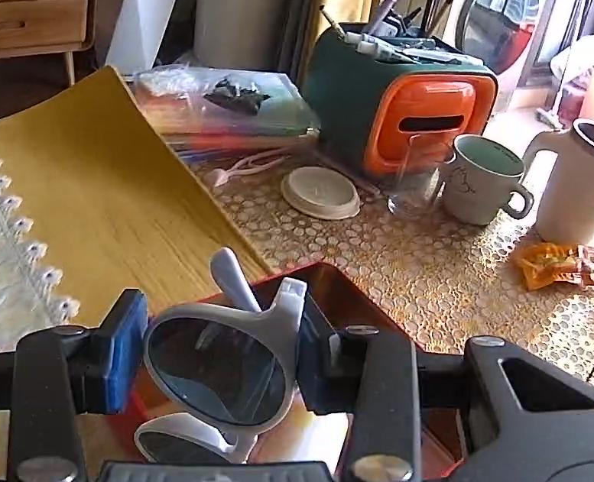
[INFO] the spot at (182,10) distance from viewpoint: 71 inches.
[INFO] depth at the spot at (206,344): 5 inches.
[INFO] depth of the spot at (550,50): 98 inches.
[INFO] the spot at (14,29) z distance from camera: 54 inches.
[INFO] the spot at (474,287) depth (from camera): 21 inches.
